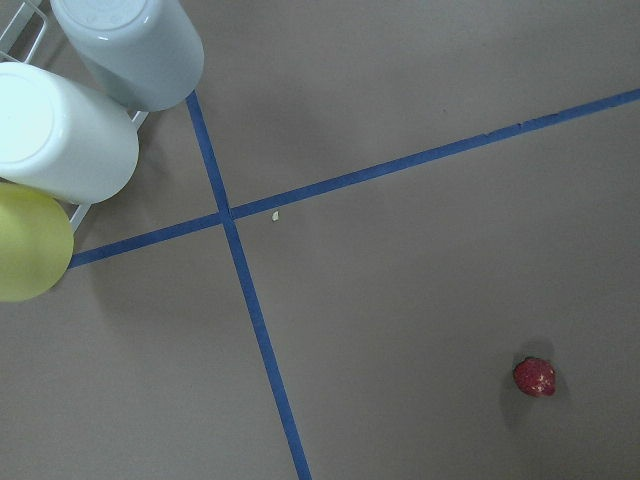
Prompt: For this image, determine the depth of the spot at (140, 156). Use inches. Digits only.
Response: 15.3

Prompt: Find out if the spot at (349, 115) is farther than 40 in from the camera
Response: no

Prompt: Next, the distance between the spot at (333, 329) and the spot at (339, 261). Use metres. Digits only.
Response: 0.057

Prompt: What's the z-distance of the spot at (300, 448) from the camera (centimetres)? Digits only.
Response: 38.2

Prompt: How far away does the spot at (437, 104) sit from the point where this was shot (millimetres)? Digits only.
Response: 405

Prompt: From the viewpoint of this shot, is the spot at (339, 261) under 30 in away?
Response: yes

